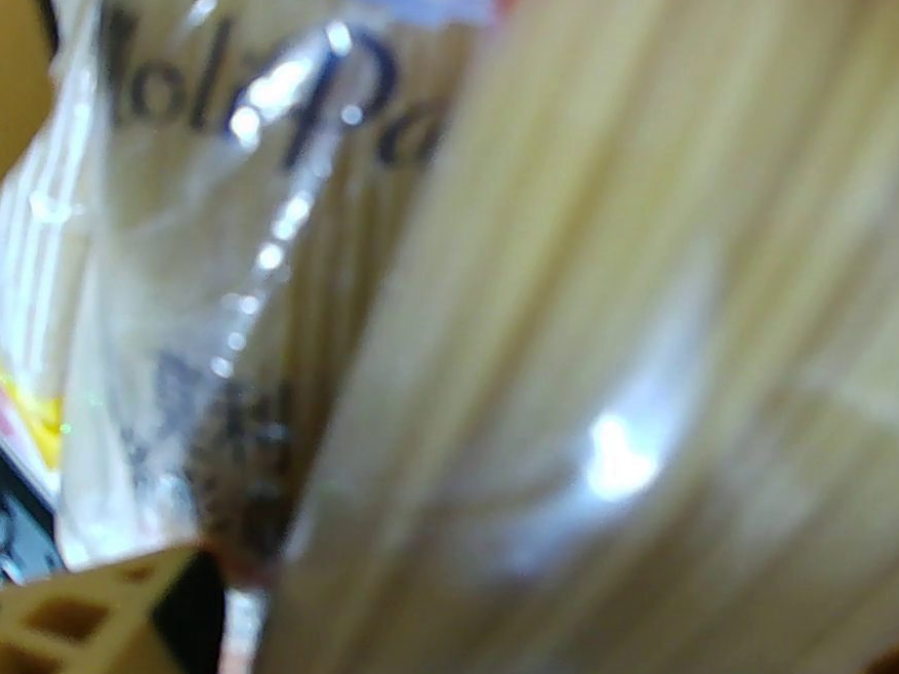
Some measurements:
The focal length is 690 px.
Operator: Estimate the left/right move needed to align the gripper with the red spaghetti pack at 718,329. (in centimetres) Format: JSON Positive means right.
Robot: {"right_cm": 1.7}
